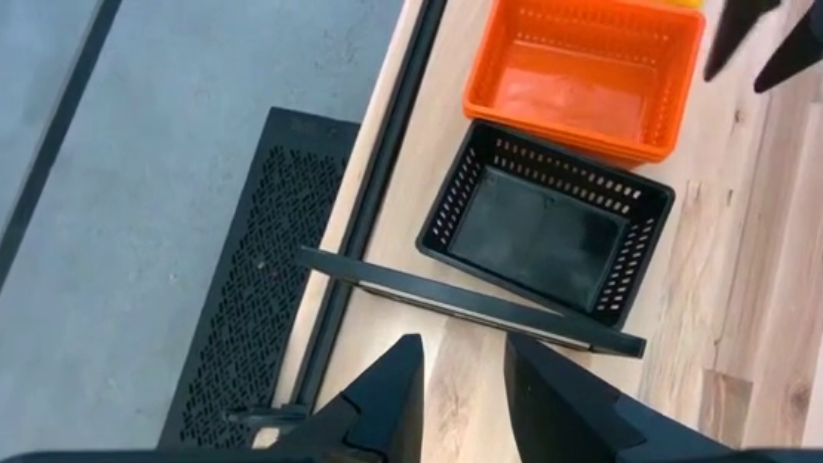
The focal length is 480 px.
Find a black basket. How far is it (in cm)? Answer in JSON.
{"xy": [547, 220], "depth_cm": 40.4}
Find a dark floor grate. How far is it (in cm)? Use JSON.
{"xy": [286, 201], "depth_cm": 79.3}
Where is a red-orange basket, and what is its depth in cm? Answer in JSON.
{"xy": [583, 66], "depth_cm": 41.5}
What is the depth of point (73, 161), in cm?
156.4
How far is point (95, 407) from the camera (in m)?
1.391
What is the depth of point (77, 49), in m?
1.648
